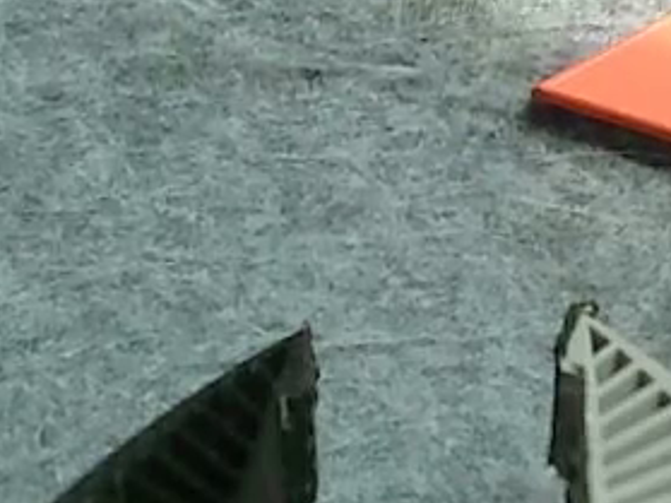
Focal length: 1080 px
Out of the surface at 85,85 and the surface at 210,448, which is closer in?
the surface at 210,448
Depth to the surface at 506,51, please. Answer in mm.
186 mm
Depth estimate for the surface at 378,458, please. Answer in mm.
185 mm
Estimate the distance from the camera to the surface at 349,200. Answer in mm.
185 mm
